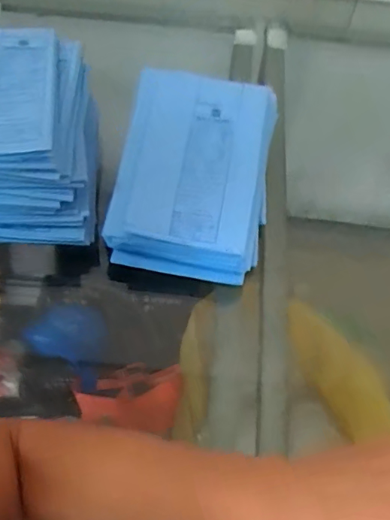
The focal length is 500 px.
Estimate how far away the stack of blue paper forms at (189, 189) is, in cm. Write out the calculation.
Opposite edges: (209, 77), (174, 275)
Real span ≈ 30.7 cm
Apparent span = sqrt((209 - 174)^2 + (275 - 77)^2) = 201 px
Depth = focal length * real span / apparent span = 500 * 30.7 / 201 = 76.4 cm
